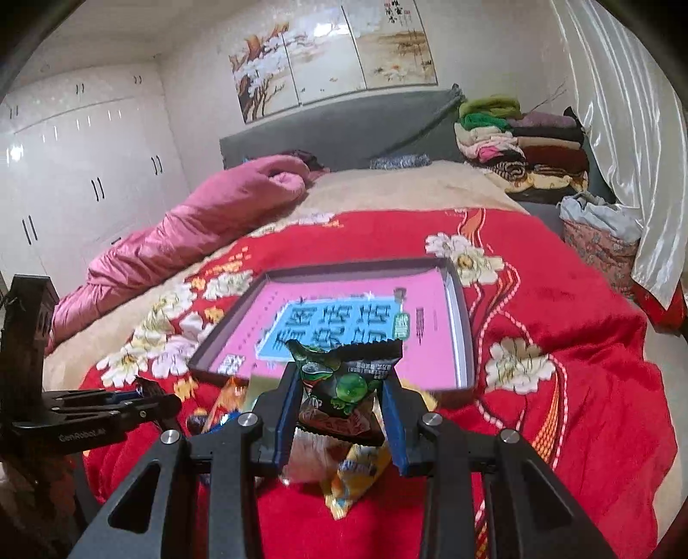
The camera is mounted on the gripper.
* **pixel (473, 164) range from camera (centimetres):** 142.0
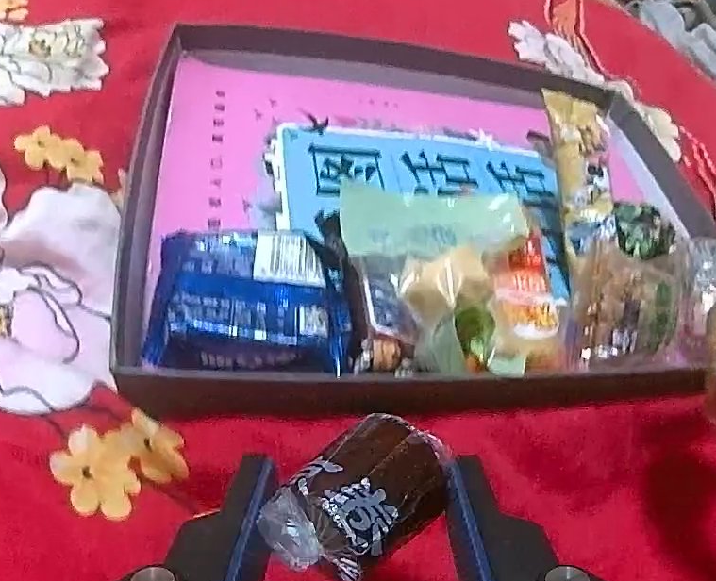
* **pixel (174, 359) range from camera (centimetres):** 17.8
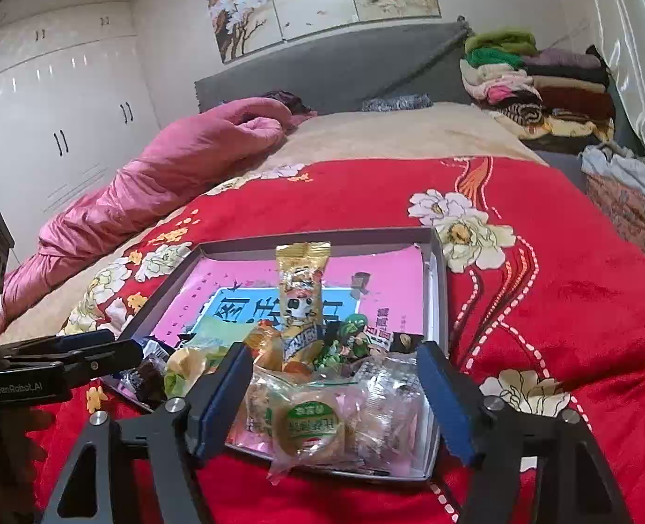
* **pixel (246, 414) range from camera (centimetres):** 15.0
